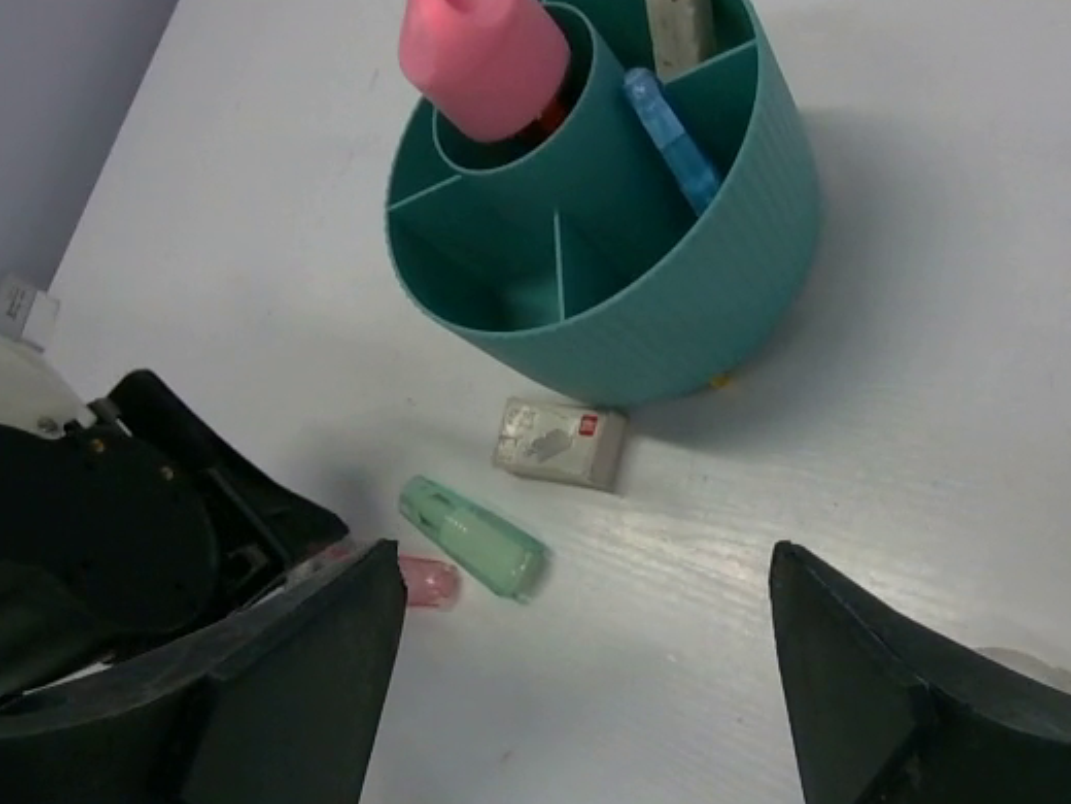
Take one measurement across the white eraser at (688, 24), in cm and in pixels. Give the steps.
Physical span ≈ 2.3 cm
Edges: (649, 29), (714, 21)
Apparent span = √((714 − 649)² + (29 − 21)²) = 65 px
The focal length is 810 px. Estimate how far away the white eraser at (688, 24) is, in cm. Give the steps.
Distance from the camera = focal length × physical span / apparent span = 810 × 2.3 / 65 = 28.7 cm
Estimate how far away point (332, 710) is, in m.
0.113
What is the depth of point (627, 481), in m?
0.329
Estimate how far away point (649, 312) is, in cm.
24.7
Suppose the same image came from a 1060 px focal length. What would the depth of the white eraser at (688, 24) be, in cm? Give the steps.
Distance from the camera = focal length × physical span / apparent span = 1060 × 2.3 / 65 = 37.5 cm
